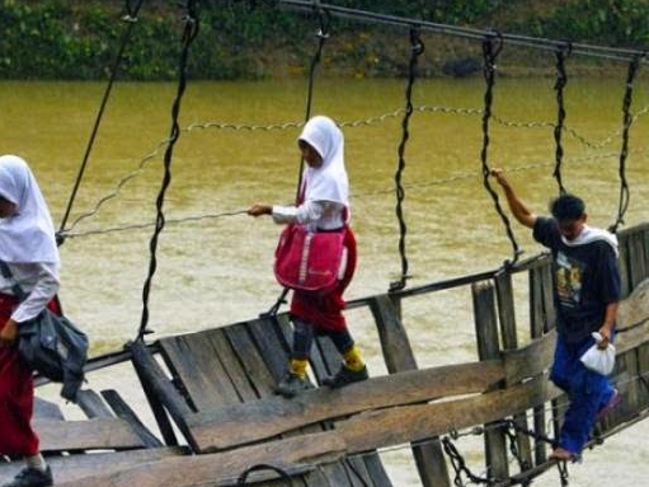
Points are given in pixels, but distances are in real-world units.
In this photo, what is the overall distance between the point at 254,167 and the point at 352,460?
41.3ft

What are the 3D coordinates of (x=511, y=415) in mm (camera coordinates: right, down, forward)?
(456, 419, 7184)

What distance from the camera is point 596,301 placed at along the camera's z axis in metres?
7.06

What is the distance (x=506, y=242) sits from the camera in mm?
15222

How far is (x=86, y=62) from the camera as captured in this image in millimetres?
29845

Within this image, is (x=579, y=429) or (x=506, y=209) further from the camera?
(x=506, y=209)

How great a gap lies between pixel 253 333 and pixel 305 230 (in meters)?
0.34

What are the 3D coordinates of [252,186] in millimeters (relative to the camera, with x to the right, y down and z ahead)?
(-435, -343, 17674)

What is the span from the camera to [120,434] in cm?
581

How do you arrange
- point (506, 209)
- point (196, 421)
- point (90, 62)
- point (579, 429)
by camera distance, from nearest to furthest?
1. point (196, 421)
2. point (579, 429)
3. point (506, 209)
4. point (90, 62)

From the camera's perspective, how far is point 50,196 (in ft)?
55.0

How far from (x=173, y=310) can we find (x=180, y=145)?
7842mm

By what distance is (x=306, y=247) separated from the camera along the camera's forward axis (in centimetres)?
625

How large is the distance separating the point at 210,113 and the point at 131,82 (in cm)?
559

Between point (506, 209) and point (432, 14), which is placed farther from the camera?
point (432, 14)

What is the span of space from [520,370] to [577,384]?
0.20m

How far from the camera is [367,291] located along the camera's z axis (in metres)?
13.6

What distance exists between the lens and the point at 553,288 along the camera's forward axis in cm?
739

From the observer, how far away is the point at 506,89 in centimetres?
2898

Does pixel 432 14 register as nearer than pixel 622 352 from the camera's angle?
No

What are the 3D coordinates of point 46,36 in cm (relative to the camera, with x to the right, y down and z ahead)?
(-283, -211, 2993)

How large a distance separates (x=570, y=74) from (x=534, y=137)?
9482 mm

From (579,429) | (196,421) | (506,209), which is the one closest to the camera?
(196,421)
